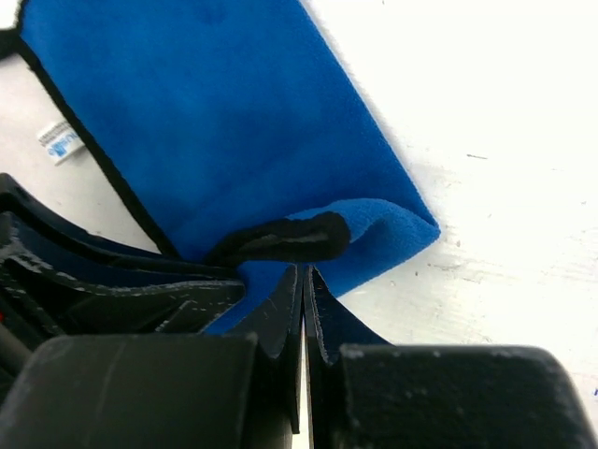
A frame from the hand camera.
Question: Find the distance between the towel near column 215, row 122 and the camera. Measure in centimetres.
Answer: 19.7 cm

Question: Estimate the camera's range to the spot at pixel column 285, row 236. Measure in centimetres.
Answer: 17.0 cm

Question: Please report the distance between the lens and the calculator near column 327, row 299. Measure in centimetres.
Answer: no calculator visible

